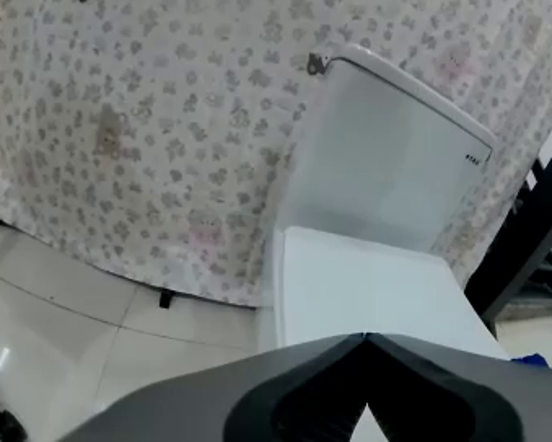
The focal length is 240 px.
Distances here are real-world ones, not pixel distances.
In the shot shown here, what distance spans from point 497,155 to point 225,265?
96.6 centimetres

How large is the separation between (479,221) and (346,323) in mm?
819

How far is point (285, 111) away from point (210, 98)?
170 mm

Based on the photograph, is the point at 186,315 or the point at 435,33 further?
the point at 186,315

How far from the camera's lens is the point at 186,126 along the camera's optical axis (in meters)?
0.57

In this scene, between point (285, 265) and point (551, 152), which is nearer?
point (285, 265)

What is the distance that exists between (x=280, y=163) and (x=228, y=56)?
0.27 m

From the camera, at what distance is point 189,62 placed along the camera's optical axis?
505mm

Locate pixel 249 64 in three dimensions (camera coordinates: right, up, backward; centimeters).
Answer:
(-7.5, 33.0, -49.7)

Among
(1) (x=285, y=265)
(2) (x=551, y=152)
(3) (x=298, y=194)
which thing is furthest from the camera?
(2) (x=551, y=152)

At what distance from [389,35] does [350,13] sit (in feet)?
0.34

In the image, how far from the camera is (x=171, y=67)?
51.1cm

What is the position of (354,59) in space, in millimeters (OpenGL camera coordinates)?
(92, 223, -288)

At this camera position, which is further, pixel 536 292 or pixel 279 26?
pixel 536 292

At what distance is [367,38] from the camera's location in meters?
0.44

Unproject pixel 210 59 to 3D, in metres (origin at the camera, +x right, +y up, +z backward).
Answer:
(-0.161, 0.337, -0.499)

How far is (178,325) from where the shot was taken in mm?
666

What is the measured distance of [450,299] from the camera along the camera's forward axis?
35.2cm

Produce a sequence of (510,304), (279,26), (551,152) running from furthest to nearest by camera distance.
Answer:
(510,304)
(551,152)
(279,26)

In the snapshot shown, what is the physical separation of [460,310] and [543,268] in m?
1.77

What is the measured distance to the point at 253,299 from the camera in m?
0.75

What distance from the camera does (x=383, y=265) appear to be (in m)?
0.38

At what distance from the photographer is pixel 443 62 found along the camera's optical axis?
1.473 feet
